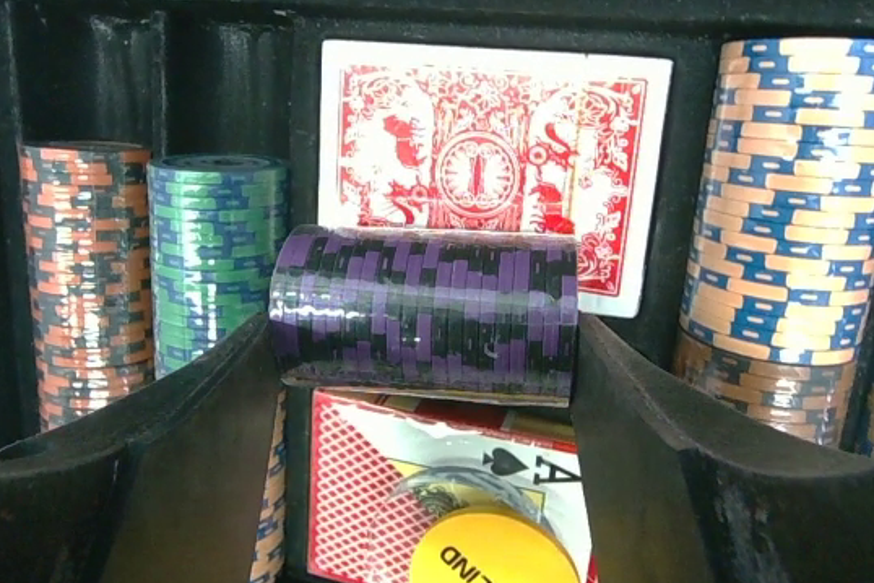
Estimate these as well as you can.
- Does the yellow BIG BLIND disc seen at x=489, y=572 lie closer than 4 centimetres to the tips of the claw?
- No
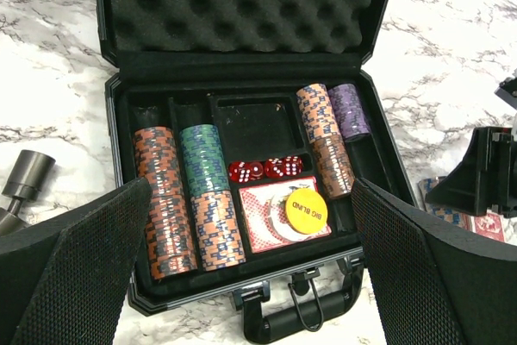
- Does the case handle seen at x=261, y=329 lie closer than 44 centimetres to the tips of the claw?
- Yes
